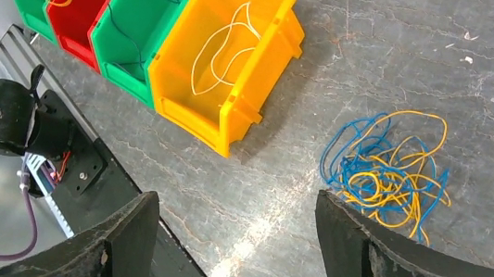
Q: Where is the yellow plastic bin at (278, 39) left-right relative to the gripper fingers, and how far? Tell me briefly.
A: Just about 1.7 inches to the right.
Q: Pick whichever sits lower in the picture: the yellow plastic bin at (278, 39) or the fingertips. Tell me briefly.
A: The fingertips are lower in the picture.
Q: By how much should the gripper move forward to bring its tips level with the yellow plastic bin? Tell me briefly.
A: Around 9.7 inches forward.
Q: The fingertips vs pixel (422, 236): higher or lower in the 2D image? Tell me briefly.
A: In the 2D image, the fingertips appear higher than pixel (422, 236).
